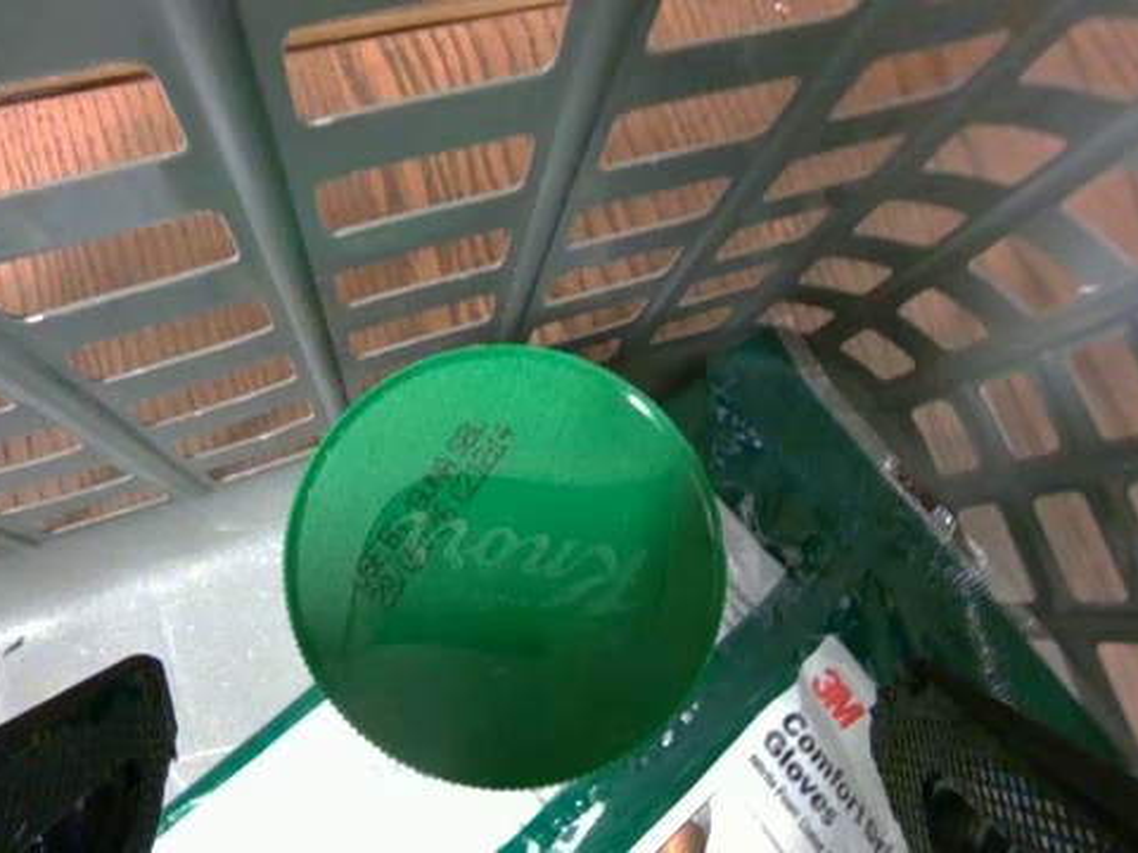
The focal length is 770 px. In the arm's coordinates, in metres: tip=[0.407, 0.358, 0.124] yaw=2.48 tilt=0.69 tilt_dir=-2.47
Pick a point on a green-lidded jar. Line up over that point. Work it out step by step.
Green-lidded jar: pixel (508, 565)
Where the gripper would land: (495, 684)
Error right in the picture ≈ 0.001 m
Error up in the picture ≈ 0.018 m
Picture right, in the arm's axes = (cos(yaw), sin(yaw)) = (cos(2.48), sin(2.48)) = (-0.789, 0.614)
Picture up, in the arm's axes = (-sin(yaw), cos(yaw)) = (-0.614, -0.789)
Move = error right × picture right + error up × picture up = 0.001 × (-0.789, 0.614) + 0.018 × (-0.614, -0.789) = (-0.012, -0.014) m
Target = tip + move = (0.407, 0.358) + (-0.012, -0.014) = (0.395, 0.344) m
Length of the move = √((-0.012)² + (-0.014)²) = 0.018 m
Lined up already (within 0.02 m)? 0.018 < 0.02, so yes
